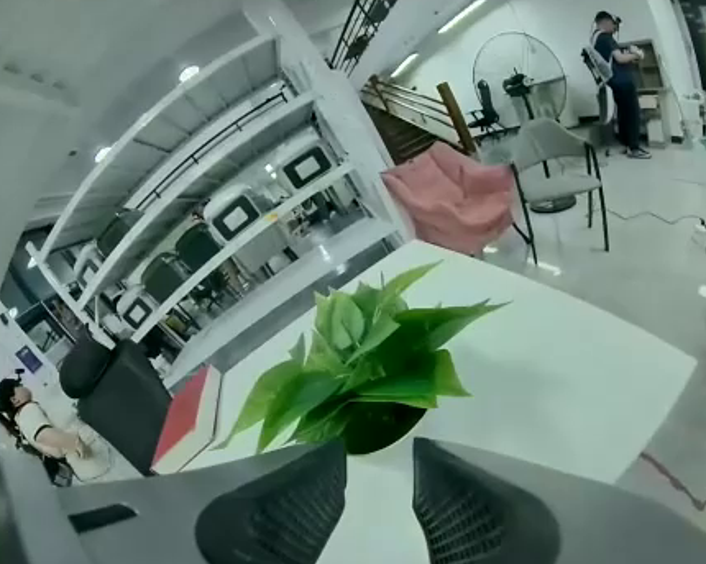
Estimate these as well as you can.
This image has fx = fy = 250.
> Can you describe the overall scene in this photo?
A gripper is over a white table that has a leafy green potted plant and a red-and-white book-like object on it. Around the table are a pink chair, a grey chair and a black chair, with white shelving and a staircase beyond. Two people are also visible in the bright indoor space.
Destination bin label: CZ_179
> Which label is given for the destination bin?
The destination bin's label is CZ_179.
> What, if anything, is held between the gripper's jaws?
Nothing; the jaws are open
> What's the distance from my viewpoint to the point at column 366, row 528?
Around 0.5 feet
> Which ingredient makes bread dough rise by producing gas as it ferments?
Yeast
